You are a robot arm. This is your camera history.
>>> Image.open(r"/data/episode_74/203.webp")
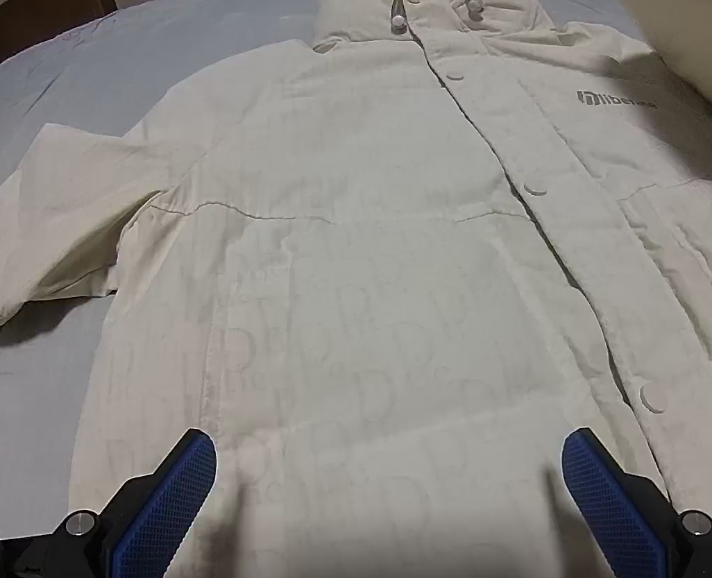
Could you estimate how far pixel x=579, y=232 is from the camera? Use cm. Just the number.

20.5

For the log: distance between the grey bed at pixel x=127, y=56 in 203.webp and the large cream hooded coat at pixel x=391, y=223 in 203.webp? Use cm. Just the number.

60.0

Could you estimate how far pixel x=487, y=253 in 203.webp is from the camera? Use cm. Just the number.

20.2

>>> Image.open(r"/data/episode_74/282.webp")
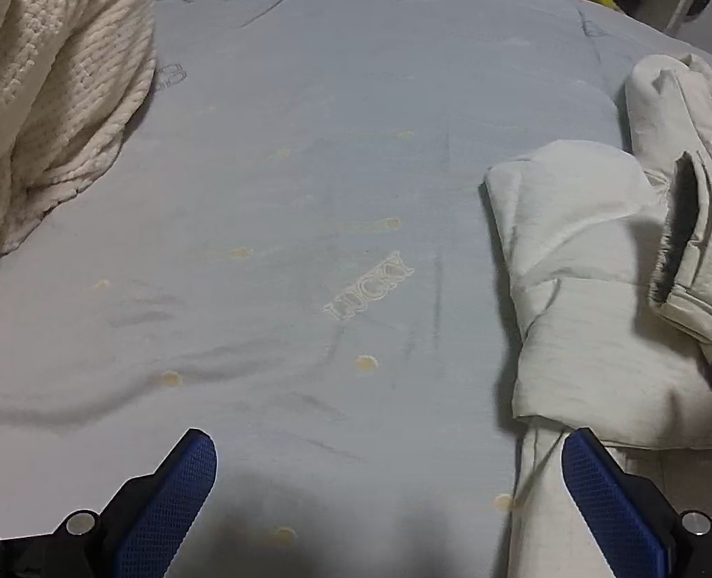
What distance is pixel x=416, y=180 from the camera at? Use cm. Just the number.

34.7

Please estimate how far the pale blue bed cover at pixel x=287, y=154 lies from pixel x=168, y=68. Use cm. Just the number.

26.9

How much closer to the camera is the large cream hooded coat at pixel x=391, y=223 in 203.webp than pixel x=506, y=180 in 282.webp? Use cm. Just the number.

9.4

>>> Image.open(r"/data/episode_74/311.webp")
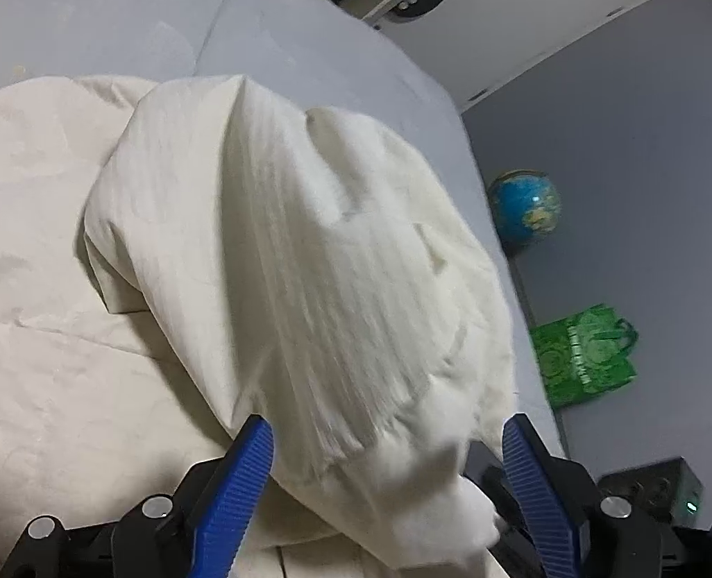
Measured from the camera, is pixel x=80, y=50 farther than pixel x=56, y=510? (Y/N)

Y.

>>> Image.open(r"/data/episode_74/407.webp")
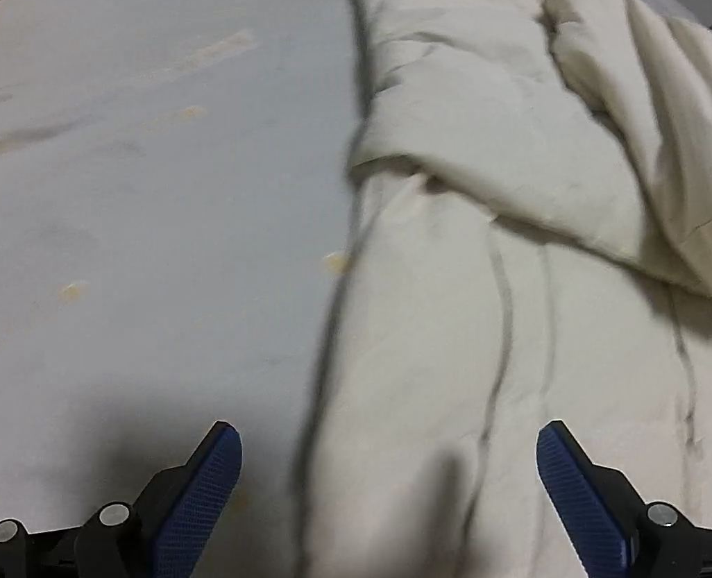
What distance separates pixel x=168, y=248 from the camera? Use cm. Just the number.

16.5

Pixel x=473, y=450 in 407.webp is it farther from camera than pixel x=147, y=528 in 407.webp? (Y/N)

Y.

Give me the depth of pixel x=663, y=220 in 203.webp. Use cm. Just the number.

20.5

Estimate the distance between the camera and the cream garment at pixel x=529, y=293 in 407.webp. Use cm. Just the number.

18.0

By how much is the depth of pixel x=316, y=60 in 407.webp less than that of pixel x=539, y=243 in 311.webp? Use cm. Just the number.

145.2

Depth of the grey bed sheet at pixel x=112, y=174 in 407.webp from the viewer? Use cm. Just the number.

16.3

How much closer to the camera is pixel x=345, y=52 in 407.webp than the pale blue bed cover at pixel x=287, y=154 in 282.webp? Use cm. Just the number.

14.5

